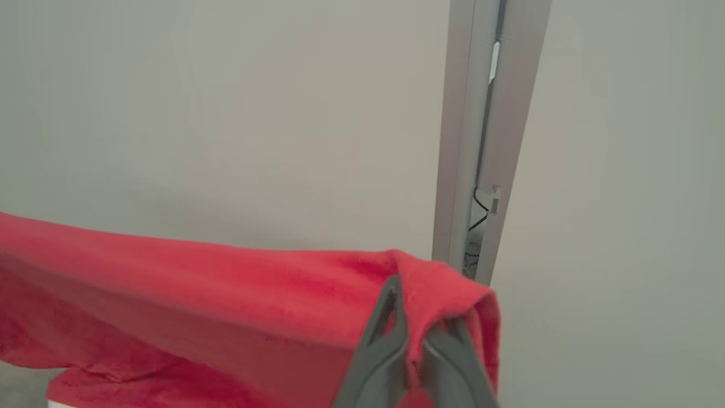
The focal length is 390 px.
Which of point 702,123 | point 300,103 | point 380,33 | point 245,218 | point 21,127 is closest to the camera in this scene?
point 702,123

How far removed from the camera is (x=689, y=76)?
26.0 cm

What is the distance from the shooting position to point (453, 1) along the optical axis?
31.4 cm

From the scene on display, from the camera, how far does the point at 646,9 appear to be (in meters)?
0.259

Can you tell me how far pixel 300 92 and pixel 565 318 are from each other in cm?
36.5

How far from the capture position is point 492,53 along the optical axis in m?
0.314

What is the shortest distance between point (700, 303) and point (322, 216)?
0.397 m

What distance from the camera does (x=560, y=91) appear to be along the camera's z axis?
30.6 cm

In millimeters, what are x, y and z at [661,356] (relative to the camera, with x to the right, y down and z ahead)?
(304, 154, 351)

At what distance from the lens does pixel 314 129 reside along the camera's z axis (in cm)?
43.0

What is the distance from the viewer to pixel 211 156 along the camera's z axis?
524 mm

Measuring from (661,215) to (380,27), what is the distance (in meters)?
0.287

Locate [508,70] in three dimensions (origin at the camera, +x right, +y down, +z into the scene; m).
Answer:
(0.116, -0.106, 0.313)

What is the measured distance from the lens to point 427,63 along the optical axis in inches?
13.50

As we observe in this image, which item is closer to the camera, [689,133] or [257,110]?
[689,133]

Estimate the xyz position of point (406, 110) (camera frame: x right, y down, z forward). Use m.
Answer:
(0.041, -0.085, 0.371)

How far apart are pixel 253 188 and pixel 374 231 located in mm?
169

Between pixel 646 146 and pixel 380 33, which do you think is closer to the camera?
pixel 646 146

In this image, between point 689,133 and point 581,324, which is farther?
point 581,324

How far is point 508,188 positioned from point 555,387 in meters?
0.272

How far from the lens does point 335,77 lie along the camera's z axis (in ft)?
1.286

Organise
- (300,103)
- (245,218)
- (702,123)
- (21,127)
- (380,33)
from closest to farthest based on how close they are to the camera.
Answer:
(702,123) → (380,33) → (300,103) → (245,218) → (21,127)

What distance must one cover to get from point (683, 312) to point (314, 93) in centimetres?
41.3
